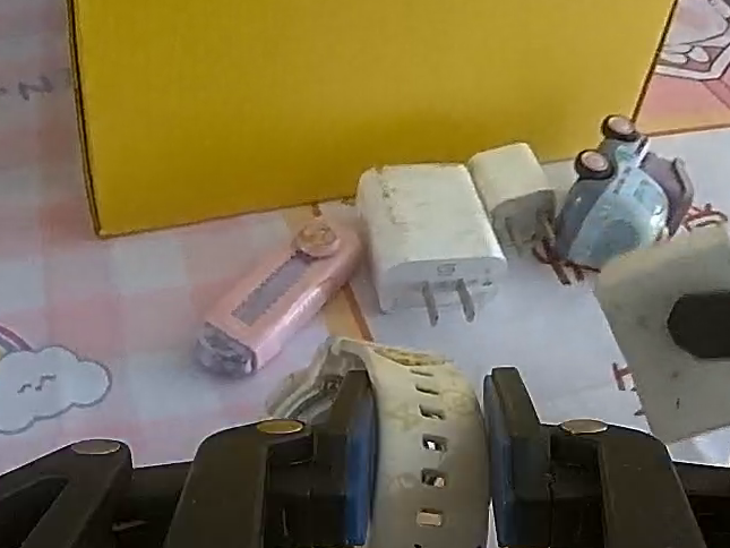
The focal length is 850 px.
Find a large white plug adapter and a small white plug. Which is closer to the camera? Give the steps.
Large white plug adapter: pixel (426, 236), depth ≈ 29.2 cm
Small white plug: pixel (514, 183), depth ≈ 32.4 cm
Compare the depths: 29.2 < 32.4
Closer: large white plug adapter
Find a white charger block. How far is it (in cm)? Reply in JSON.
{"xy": [658, 362], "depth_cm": 22.1}
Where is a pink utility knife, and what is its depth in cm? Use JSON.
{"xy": [278, 293], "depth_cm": 27.7}
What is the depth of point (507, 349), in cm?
29.3
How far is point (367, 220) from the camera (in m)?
0.304
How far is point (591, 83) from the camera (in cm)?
35.3
